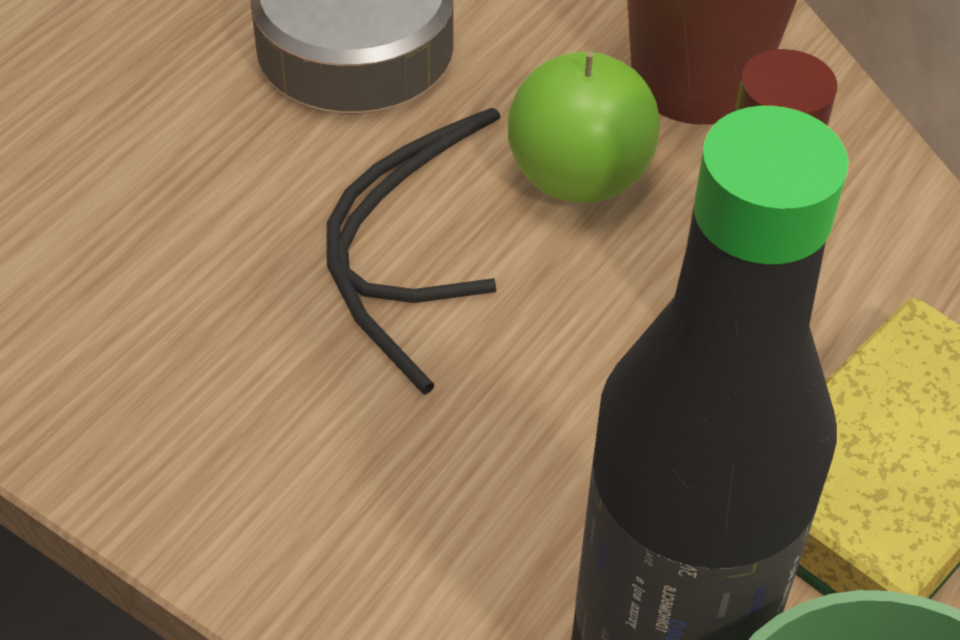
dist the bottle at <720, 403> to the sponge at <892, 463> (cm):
18.1
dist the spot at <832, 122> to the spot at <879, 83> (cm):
3.2
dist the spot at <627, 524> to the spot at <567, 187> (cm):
23.2
